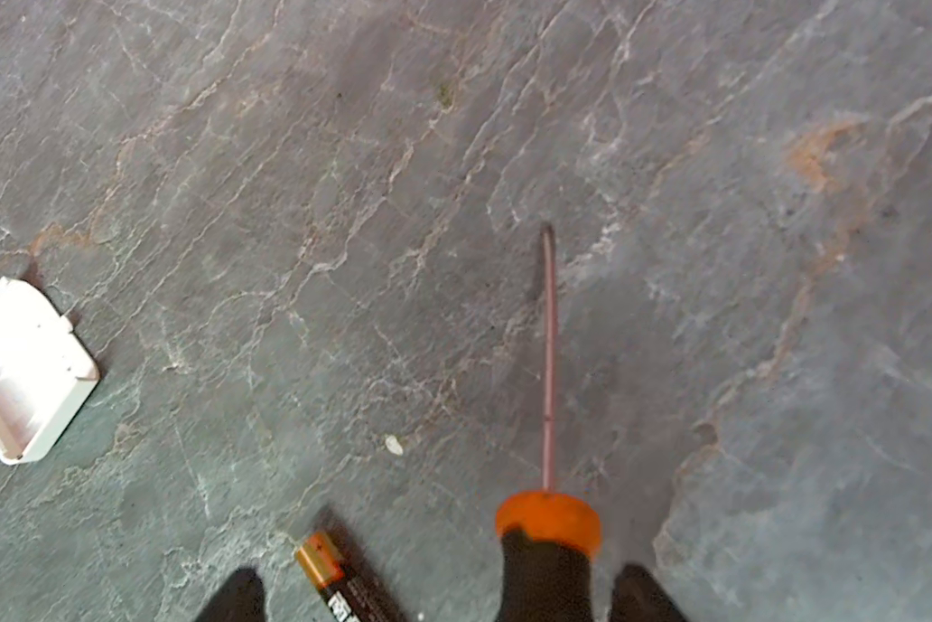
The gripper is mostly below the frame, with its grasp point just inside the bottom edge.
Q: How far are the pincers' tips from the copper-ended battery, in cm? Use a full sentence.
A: From the end effector fingertips to the copper-ended battery it is 7.6 cm.
